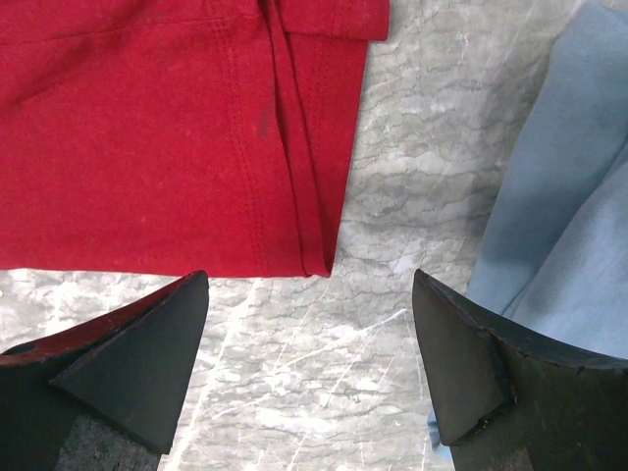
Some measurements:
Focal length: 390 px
lens-to-spot at [550, 189] distance: 0.16 meters
the spot at [437, 54] z distance from camera: 0.17 meters
distance from camera to the spot at [345, 254]: 0.21 meters
the spot at [269, 339] distance from the spot at [546, 214]: 0.16 meters
the spot at [269, 339] or the spot at [313, 101] farther away: the spot at [269, 339]
the spot at [546, 214] distance from viewpoint: 0.17 meters
lens-to-spot at [528, 289] distance: 0.17 meters
